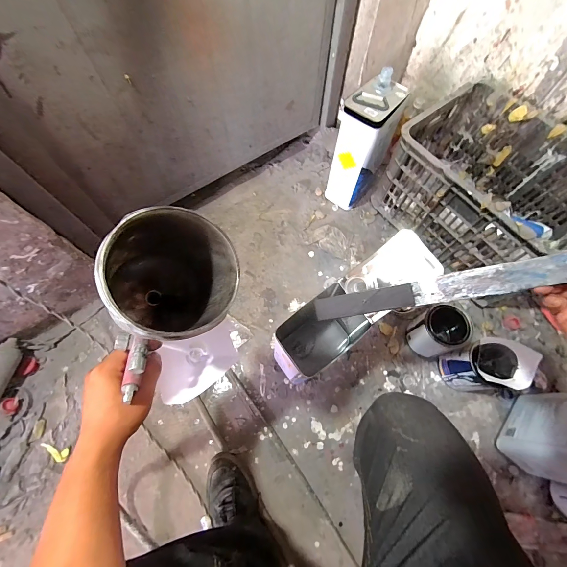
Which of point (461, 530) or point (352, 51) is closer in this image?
point (461, 530)

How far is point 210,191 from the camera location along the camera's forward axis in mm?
994

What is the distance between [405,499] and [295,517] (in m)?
0.341

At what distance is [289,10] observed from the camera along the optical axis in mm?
658

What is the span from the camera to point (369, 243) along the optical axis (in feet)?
2.923

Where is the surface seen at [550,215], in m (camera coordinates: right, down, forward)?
(0.781, -0.198, 0.833)

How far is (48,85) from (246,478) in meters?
0.846

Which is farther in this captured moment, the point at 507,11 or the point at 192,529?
the point at 507,11

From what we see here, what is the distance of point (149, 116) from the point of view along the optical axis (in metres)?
0.637

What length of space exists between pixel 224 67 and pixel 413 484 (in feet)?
2.899

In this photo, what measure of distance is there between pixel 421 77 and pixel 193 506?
1.384 m

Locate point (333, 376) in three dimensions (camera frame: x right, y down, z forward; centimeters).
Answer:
(12.9, 23.9, 73.5)

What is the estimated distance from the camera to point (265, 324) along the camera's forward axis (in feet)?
2.576

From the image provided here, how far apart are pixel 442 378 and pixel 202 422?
618mm

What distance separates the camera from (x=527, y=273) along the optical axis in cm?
31.4

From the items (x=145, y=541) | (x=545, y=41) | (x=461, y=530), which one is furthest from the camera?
(x=545, y=41)

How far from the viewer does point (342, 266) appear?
33.63 inches

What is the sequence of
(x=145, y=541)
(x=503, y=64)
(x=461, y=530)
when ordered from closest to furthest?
(x=461, y=530), (x=145, y=541), (x=503, y=64)

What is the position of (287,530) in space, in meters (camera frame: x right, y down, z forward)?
(0.008, 0.528, 0.609)

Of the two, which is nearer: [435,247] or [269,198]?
[435,247]

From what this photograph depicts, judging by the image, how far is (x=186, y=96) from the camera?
0.652 meters

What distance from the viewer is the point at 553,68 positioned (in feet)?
2.263

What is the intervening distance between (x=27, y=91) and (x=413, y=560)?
0.898 metres
